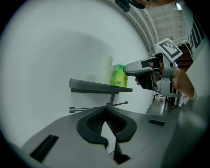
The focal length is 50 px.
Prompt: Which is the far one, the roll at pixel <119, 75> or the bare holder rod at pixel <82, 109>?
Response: the roll

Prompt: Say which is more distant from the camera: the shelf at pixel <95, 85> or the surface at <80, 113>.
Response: the shelf at pixel <95, 85>

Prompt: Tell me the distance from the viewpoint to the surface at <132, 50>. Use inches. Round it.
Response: 16 inches

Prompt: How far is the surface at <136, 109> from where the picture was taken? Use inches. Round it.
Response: 21 inches

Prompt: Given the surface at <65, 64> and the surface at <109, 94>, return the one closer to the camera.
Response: the surface at <65, 64>

